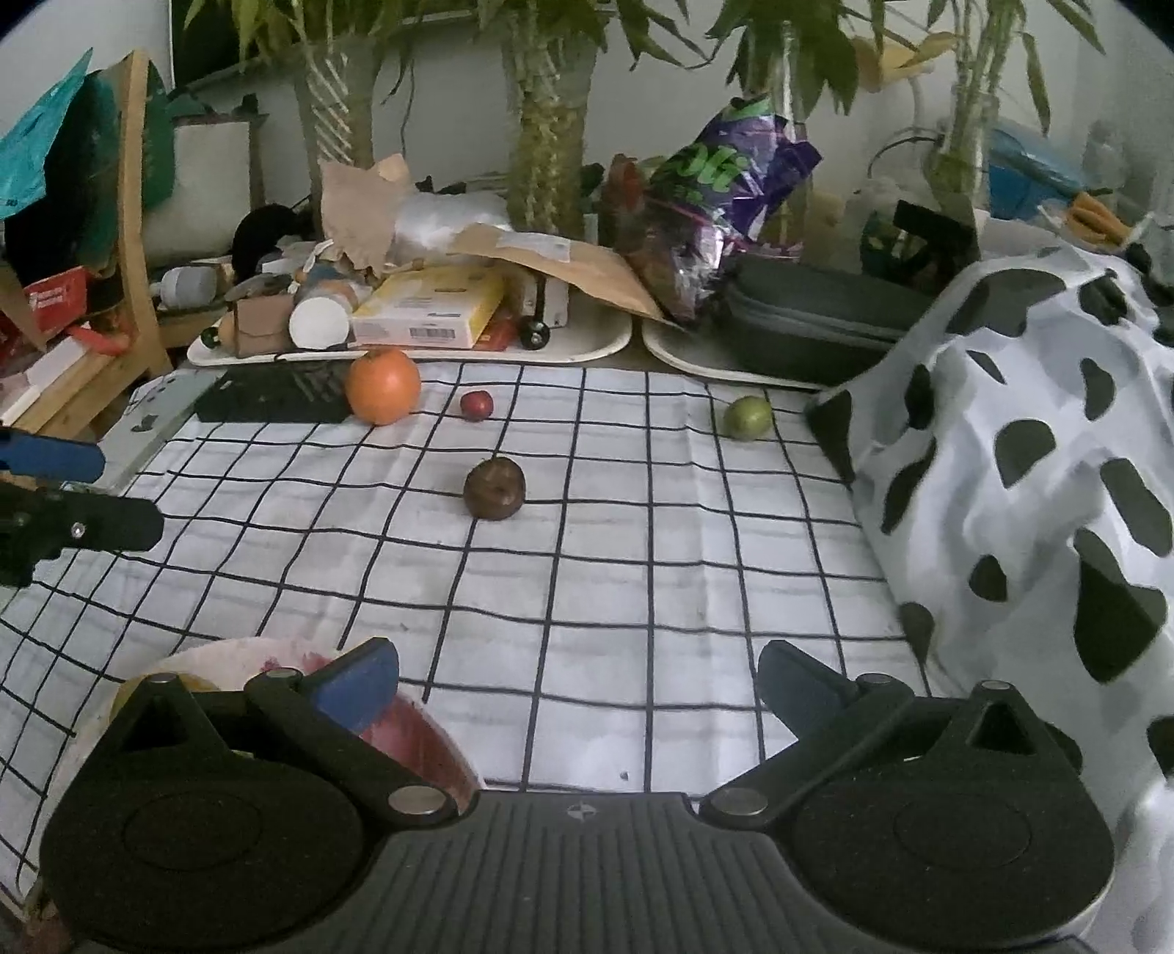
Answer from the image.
The range from the camera to the big orange fruit at (385, 379) is thirty-three centimetres.
The small red fruit at (478, 402) sits thirty-five centimetres from the camera.
The span of the dark brown fruit at (495, 485) from edge to edge is three centimetres.
The segment joining the big orange fruit at (385, 379) and the dark brown fruit at (495, 485) has a length of eleven centimetres.
